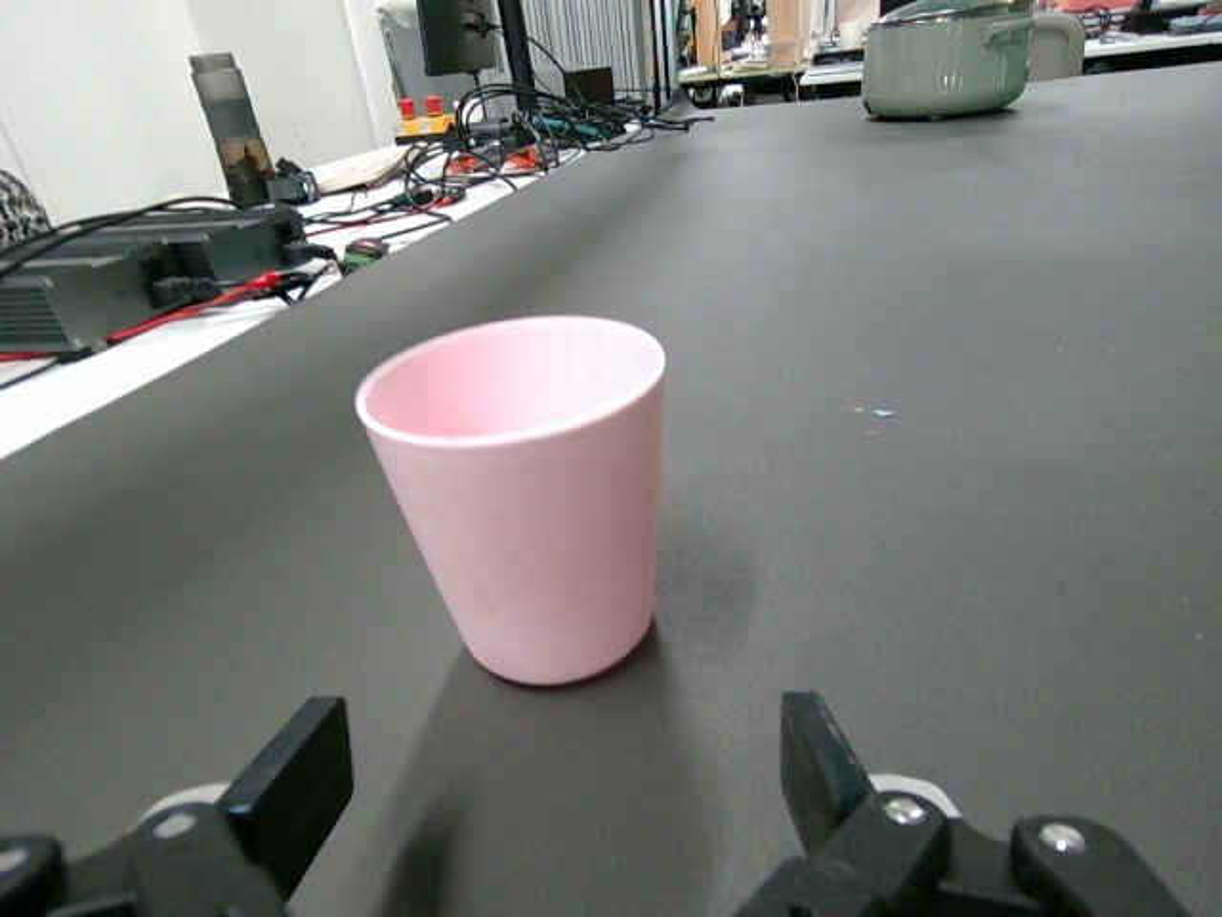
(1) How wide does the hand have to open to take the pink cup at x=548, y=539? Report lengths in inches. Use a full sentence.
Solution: The pink cup at x=548, y=539 measures 2.5 inches across.
